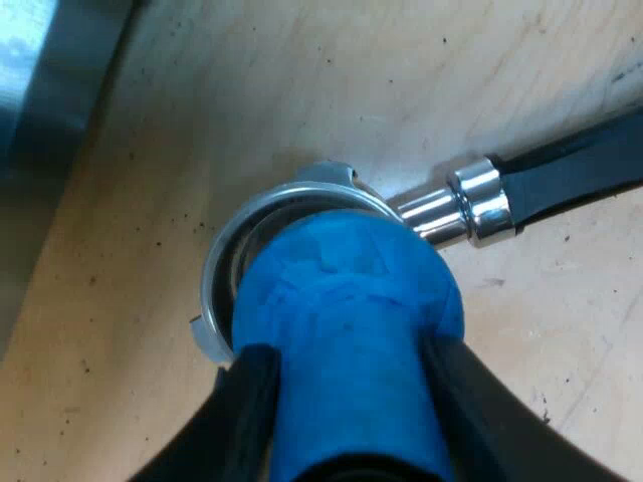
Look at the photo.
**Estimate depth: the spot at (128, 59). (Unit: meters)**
0.186

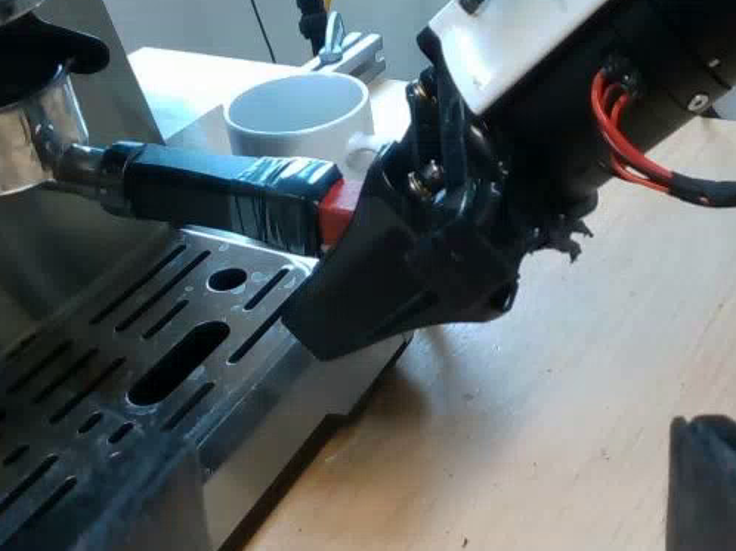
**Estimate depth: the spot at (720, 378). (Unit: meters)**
0.407

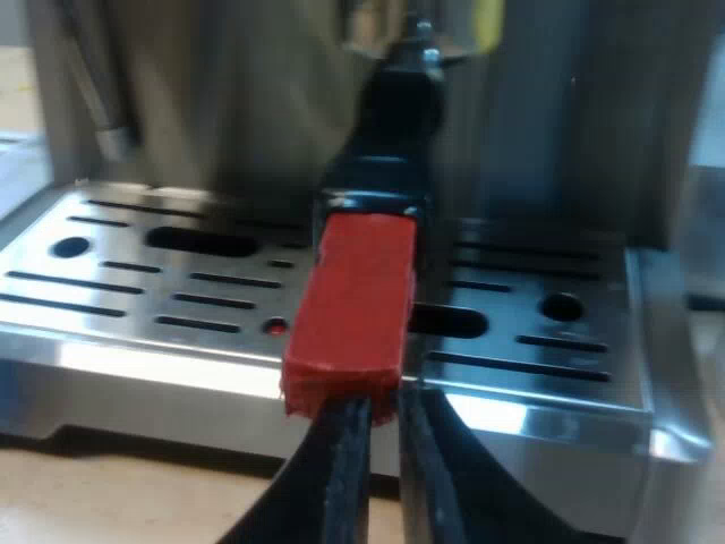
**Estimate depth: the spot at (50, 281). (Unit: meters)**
0.305

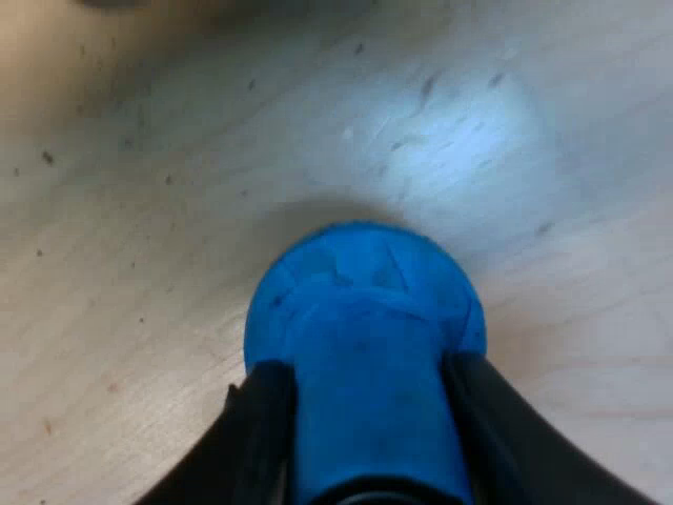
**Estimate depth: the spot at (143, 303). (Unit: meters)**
0.161

